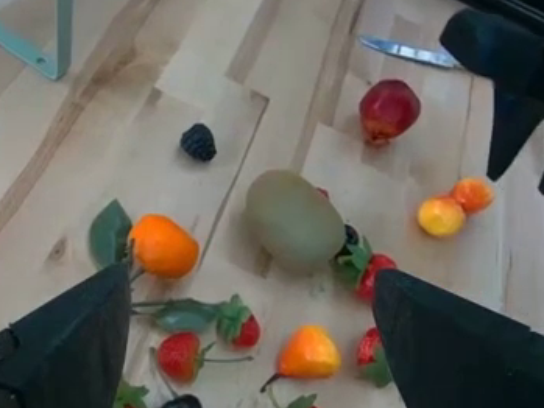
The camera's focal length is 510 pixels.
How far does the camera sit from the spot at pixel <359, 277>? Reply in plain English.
0.346 m, roughly.
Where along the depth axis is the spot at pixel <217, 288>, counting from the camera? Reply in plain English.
Close to 0.321 m.
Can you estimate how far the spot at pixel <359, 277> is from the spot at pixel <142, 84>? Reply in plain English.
Roughly 0.214 m in a straight line.
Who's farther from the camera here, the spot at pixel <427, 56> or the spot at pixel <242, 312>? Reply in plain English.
The more distant is the spot at pixel <427, 56>.
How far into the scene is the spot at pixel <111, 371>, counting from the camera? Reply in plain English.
Estimated at 0.090 m.
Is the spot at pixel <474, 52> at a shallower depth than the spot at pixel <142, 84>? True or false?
true
